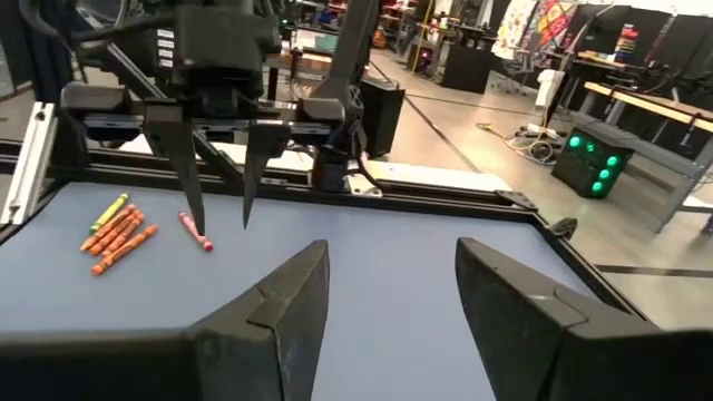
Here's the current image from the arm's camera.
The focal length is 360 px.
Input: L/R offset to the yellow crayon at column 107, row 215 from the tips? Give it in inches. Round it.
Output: 12 left
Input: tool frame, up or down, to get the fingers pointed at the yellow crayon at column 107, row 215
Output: down
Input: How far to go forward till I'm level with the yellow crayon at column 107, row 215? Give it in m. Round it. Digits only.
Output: 0.30
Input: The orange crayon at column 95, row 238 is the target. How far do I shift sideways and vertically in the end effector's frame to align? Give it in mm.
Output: 296 left, 124 down
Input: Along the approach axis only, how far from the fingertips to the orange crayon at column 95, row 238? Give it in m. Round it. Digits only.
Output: 0.26
